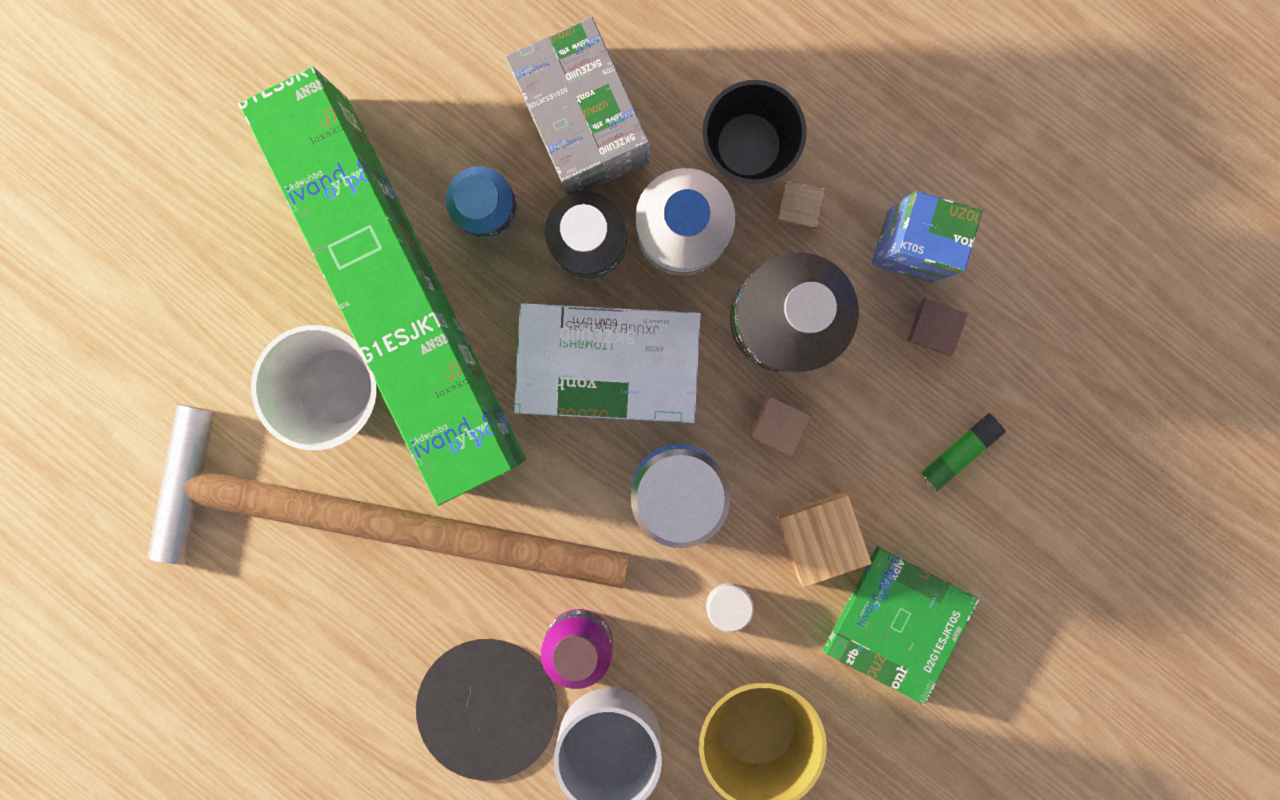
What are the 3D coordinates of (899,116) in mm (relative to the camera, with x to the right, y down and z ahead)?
(184, -201, 1759)

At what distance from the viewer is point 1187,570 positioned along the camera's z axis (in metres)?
1.761

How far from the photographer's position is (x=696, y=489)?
5.380 ft

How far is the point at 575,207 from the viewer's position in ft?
5.276

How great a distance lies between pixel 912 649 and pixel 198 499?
0.512 metres

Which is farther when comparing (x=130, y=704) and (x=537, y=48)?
(x=130, y=704)

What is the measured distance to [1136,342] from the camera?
1.760 m

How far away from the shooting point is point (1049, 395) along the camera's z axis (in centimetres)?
176.0

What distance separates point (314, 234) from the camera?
157.0 cm

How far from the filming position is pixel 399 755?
5.789ft

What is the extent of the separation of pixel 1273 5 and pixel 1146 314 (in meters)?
0.237

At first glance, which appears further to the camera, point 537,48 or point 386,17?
point 386,17

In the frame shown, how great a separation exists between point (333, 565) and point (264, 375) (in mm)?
170

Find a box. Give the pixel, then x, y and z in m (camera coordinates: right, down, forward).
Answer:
(607, 363), at (-0.022, -0.025, 1.690)

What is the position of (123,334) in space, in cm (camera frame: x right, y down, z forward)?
(-36.7, -4.7, 176.2)

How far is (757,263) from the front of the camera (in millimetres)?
1760

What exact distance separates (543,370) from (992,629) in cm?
37.3

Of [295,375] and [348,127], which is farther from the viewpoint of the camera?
[295,375]
